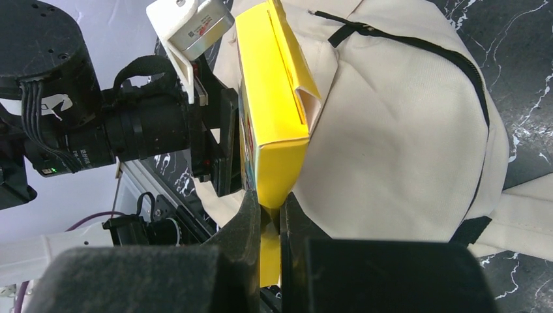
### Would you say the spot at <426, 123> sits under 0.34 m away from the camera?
yes

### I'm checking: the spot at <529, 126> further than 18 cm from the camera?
yes

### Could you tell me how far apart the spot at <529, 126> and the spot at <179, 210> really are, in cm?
54.9

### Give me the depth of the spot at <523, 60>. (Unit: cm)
23.5

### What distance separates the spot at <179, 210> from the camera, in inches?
22.6

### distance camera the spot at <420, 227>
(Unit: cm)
20.5

